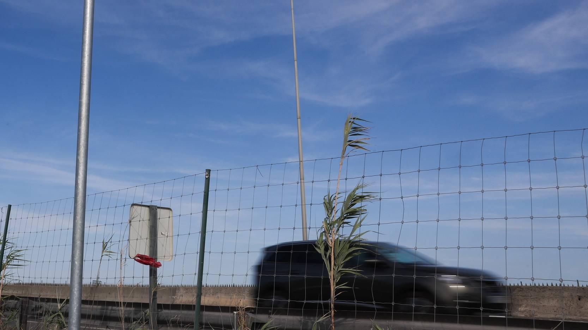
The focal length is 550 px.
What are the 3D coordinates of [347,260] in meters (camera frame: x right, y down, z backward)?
(0.57, 1.00, -5.83)

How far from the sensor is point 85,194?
616cm

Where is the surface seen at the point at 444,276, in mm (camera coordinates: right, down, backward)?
(2052, 1527, -7551)

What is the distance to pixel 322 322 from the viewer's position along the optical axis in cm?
594

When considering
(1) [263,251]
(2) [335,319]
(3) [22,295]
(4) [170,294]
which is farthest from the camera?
(3) [22,295]

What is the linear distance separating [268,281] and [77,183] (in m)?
3.98

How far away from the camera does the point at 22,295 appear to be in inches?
438

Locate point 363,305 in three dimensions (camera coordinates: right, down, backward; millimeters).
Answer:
(947, 1927, -7570)

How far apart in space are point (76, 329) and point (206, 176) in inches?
95.3

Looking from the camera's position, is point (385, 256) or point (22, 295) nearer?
point (385, 256)

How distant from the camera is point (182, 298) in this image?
948 cm

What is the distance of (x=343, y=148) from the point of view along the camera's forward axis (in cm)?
642

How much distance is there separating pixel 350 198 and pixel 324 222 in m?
0.40

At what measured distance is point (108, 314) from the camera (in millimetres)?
8359

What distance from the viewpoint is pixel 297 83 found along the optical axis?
854 inches

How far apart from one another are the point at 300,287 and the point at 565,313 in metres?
4.60

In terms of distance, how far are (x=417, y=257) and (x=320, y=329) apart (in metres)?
2.57

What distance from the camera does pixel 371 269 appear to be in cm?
819

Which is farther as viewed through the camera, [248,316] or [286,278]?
[286,278]

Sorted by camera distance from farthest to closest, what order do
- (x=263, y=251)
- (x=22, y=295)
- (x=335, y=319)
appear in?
1. (x=22, y=295)
2. (x=263, y=251)
3. (x=335, y=319)

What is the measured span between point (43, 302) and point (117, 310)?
7.93 feet

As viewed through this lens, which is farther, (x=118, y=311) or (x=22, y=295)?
(x=22, y=295)

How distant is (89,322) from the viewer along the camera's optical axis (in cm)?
870
